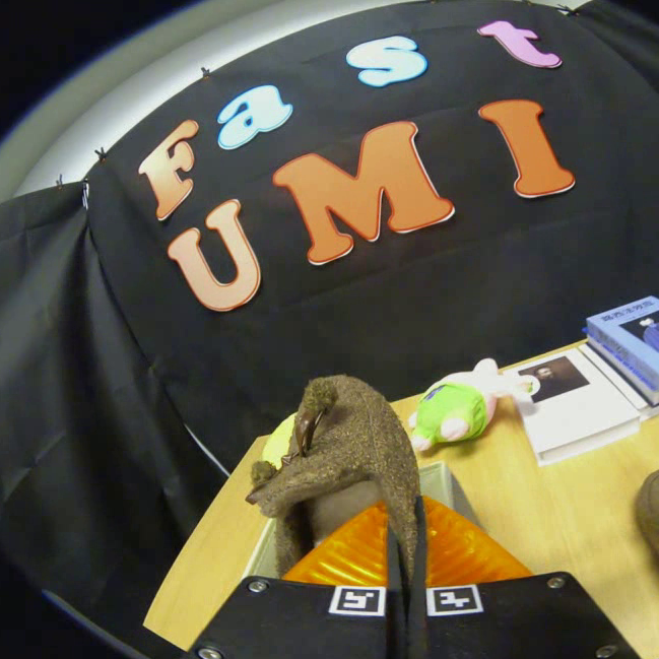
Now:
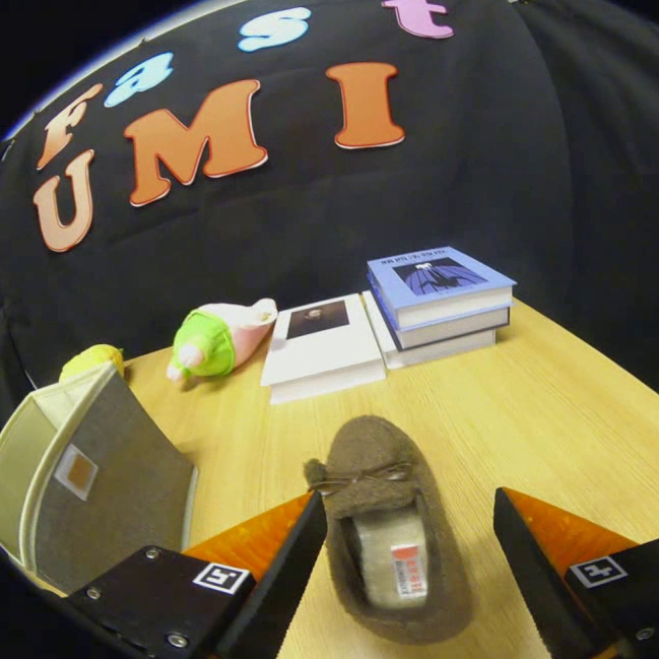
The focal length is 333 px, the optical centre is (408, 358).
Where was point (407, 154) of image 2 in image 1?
[580, 199]
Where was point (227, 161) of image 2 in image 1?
[413, 215]
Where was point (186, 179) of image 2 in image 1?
[370, 235]
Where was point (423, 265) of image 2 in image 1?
[646, 321]
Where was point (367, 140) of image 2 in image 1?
[543, 187]
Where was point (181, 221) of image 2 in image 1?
[371, 280]
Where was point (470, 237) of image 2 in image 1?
[644, 278]
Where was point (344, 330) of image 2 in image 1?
[589, 390]
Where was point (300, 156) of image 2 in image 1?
[480, 207]
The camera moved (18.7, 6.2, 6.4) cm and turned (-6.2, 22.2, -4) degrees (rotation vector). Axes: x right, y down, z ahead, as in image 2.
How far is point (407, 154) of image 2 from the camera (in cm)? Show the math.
In image 1: (580, 199)
Lens distortion: too large to triangulate
Depth by eye ≈ 65.0 cm
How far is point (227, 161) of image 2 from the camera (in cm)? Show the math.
In image 1: (413, 215)
Lens distortion: too large to triangulate
Depth by eye ≈ 54.4 cm
